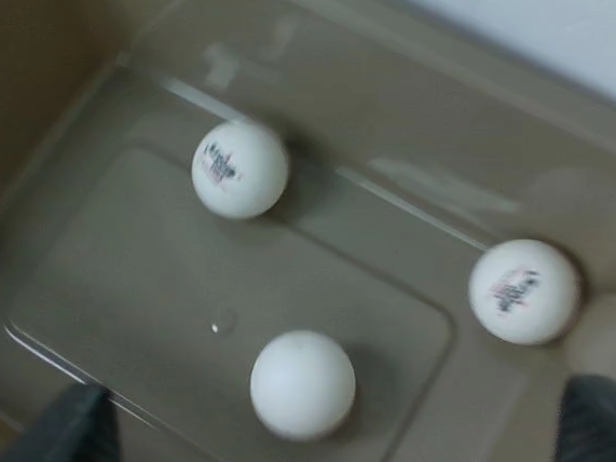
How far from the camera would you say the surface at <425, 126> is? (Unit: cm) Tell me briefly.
The z-distance from the camera to the surface at <425, 126> is 36.3 centimeters.
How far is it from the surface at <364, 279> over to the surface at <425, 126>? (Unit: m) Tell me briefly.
A string stretched from the surface at <364, 279> to the surface at <425, 126> would measure 0.074 meters.
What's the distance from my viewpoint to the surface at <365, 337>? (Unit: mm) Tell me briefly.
The surface at <365, 337> sits 393 millimeters from the camera.
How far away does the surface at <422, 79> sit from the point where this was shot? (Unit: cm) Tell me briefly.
From the lens, the surface at <422, 79> is about 33.6 centimeters away.
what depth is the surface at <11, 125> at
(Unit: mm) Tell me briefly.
The distance between the lens and the surface at <11, 125> is 421 millimeters.
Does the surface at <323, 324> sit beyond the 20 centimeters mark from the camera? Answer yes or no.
yes
